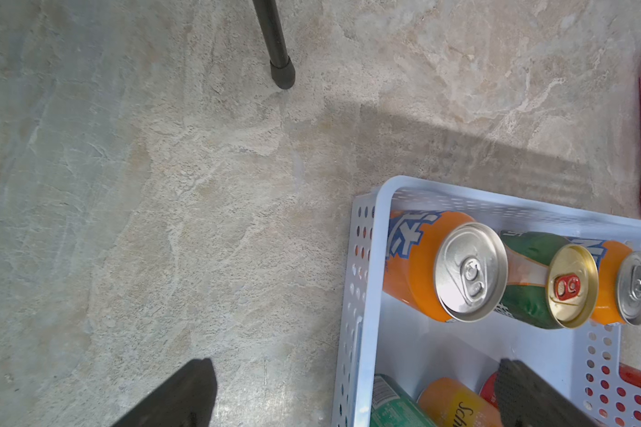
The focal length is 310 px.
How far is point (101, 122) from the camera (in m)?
0.204
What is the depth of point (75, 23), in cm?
20.0
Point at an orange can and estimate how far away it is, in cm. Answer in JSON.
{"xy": [446, 264], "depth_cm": 17.2}
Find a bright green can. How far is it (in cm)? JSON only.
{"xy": [553, 283], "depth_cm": 20.2}
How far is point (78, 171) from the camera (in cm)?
19.9
